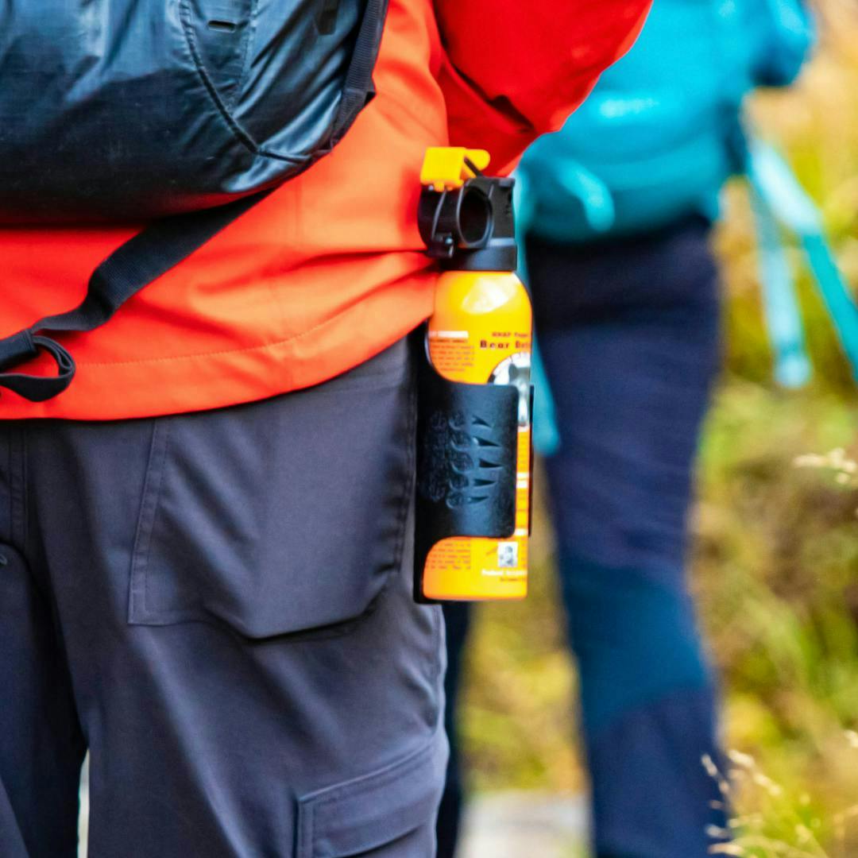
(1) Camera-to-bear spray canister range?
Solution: approximately 104.6 centimetres
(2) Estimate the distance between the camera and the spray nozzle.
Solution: approximately 105.7 centimetres
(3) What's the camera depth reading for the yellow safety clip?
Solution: approximately 102.4 centimetres
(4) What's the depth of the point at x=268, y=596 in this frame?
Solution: approximately 101.2 centimetres
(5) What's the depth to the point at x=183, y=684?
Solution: approximately 101.6 centimetres
